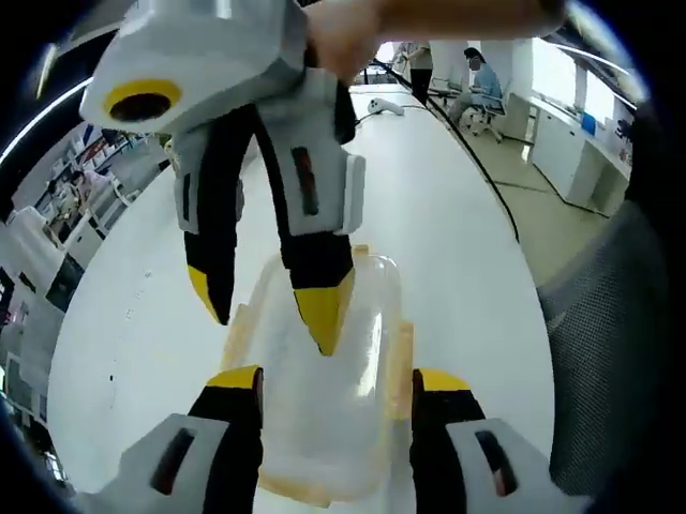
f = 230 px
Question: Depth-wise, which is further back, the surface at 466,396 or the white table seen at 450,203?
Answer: The white table seen at 450,203.

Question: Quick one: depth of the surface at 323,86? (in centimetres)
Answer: 6.1 cm.

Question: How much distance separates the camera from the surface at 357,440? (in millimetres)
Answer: 146 mm.

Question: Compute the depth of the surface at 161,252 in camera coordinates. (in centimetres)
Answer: 34.9 cm.

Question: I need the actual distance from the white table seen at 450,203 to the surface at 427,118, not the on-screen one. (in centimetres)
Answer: 47.6 cm.

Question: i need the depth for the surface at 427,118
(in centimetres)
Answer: 57.4 cm.

